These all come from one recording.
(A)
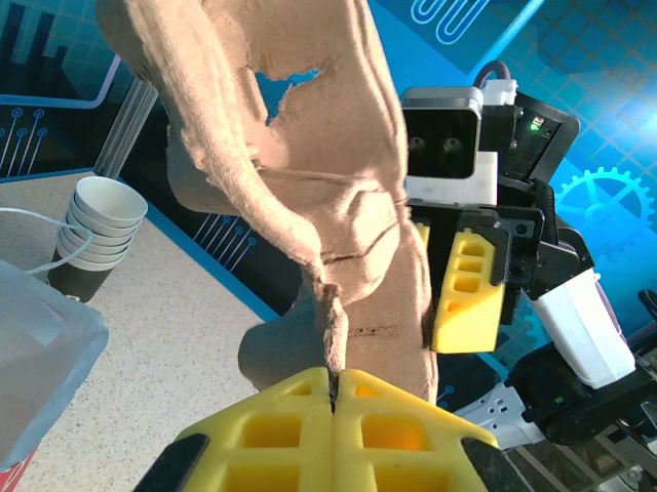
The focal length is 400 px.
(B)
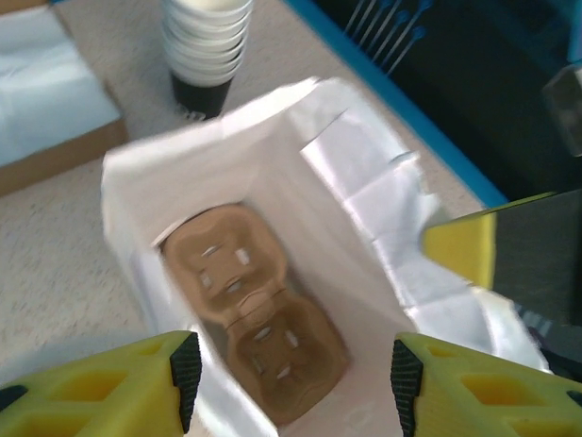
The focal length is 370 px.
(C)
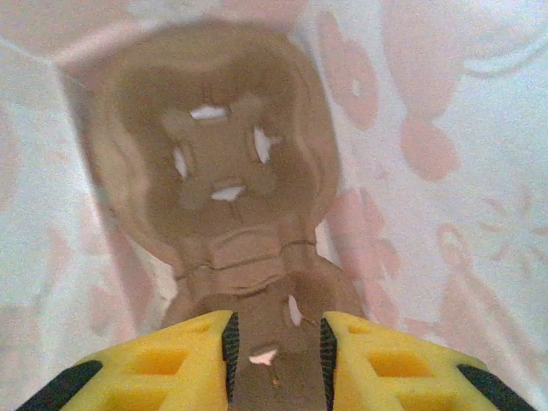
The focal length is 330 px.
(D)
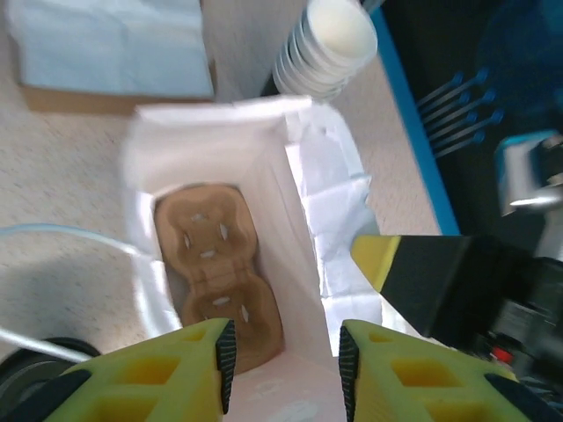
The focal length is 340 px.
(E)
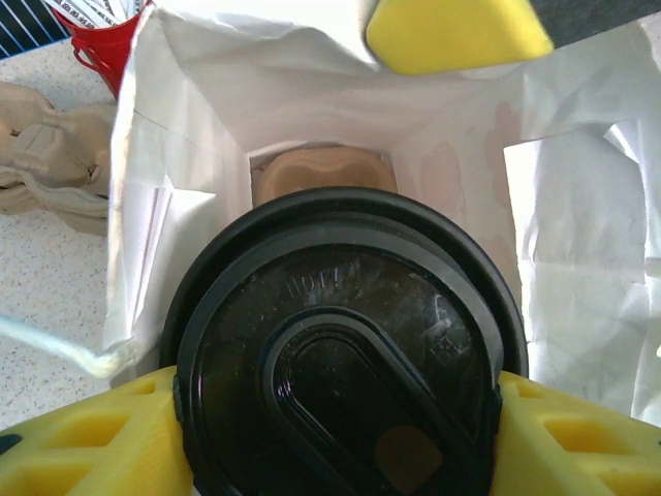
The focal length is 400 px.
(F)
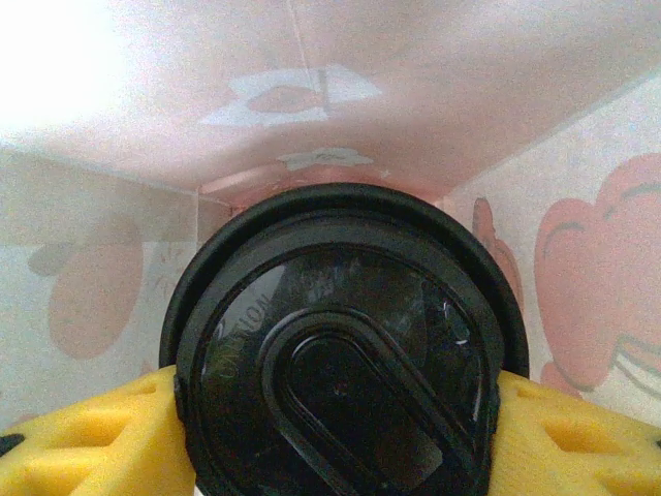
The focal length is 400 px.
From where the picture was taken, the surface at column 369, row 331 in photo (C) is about 0.076 m away.
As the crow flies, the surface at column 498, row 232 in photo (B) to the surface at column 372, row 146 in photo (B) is 0.073 m.
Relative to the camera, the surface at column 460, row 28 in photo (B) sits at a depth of 0.521 m.
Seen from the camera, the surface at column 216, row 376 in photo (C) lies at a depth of 0.067 m.
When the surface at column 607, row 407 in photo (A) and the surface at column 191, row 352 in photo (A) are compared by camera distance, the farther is the surface at column 191, row 352 in photo (A).
